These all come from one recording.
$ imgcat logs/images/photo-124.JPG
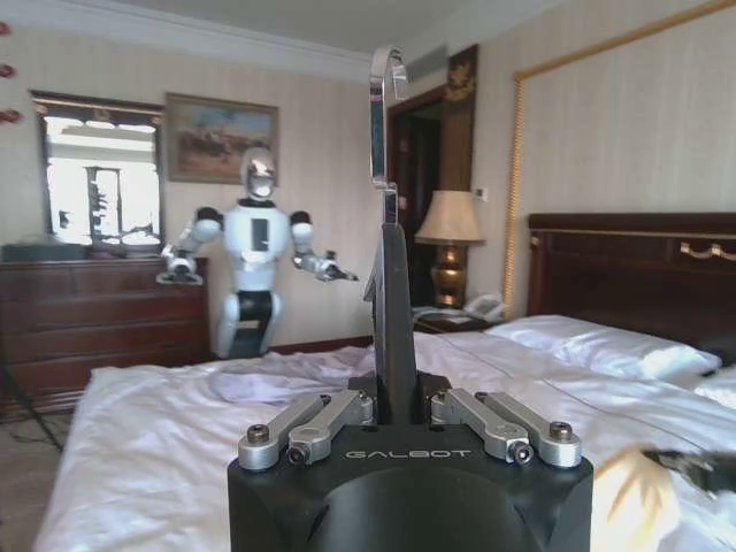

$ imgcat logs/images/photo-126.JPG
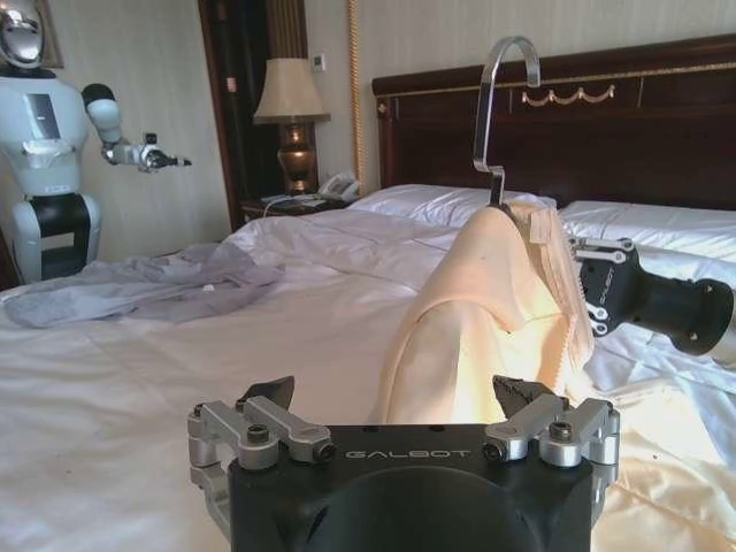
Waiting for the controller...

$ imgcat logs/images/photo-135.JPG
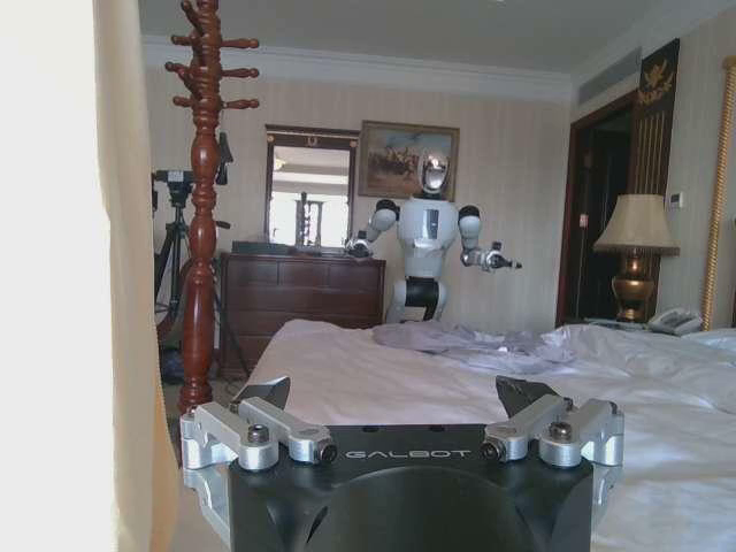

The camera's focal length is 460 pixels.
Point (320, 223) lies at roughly 3.64 meters from the camera.
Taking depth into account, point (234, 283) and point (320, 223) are 0.87 meters apart.
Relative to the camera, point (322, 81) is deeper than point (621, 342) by 2.13 meters.
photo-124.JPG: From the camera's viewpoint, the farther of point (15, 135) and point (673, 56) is point (15, 135).
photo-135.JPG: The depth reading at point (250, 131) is 3.58 meters.
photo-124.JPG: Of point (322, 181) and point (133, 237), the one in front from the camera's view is point (133, 237).
